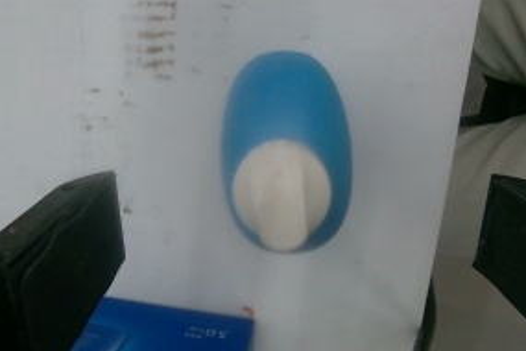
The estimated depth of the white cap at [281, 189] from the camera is 4.9 inches.
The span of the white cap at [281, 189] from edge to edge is 1.3 inches.
